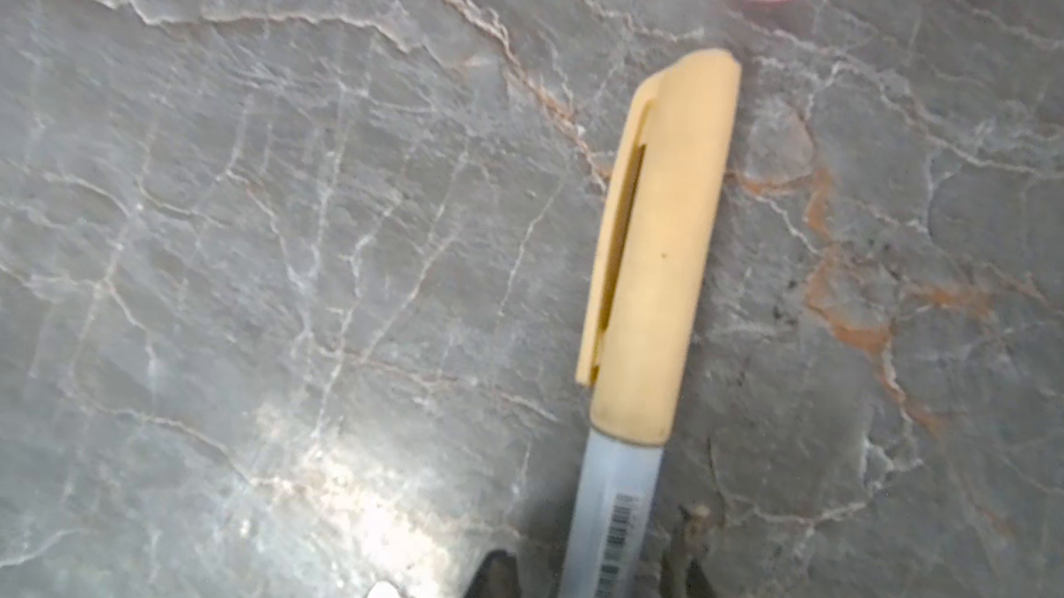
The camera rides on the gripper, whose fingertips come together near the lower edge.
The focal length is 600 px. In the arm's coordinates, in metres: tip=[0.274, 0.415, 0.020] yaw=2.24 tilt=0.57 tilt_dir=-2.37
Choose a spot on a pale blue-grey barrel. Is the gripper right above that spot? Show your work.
Pale blue-grey barrel: at (619, 515)
Going straight down, the gripper lands at: (580, 586)
Error right in the image ≈ 0.006 m
Error up in the image ≈ 0.011 m
Image right, in the arm's axes = (cos(yaw), sin(yaw)) = (cos(2.24), sin(2.24)) = (-0.620, 0.784)
Image up, in the arm's axes = (-sin(yaw), cos(yaw)) = (-0.784, -0.620)
Move = error right × image right + error up × image up = 0.006 × (-0.620, 0.784) + 0.011 × (-0.784, -0.620) = (-0.012, -0.002) m
Goal = tip + move = (0.274, 0.415) + (-0.012, -0.002) = (0.262, 0.413) m
Distance to move = √((-0.012)² + (-0.002)²) = 0.012 m
Lined up (within 0.02 m)? 0.012 < 0.02, so yes
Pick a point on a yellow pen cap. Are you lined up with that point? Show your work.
Yellow pen cap: at (662, 234)
Going straight down, the gripper lands at: (580, 586)
Error right in the image ≈ 0.013 m
Error up in the image ≈ 0.053 m
Image right, in the arm's axes = (cos(yaw), sin(yaw)) = (cos(2.24), sin(2.24)) = (-0.620, 0.784)
Image up, in the arm's axes = (-sin(yaw), cos(yaw)) = (-0.784, -0.620)
Move = error right × image right + error up × image up = 0.013 × (-0.620, 0.784) + 0.053 × (-0.784, -0.620) = (-0.050, -0.023) m
Goal = tip + move = (0.274, 0.415) + (-0.050, -0.023) = (0.224, 0.392) m
Distance to move = √((-0.050)² + (-0.023)²) = 0.055 m
Lined up (within 0.02 m)? 0.055 ≥ 0.02, so no
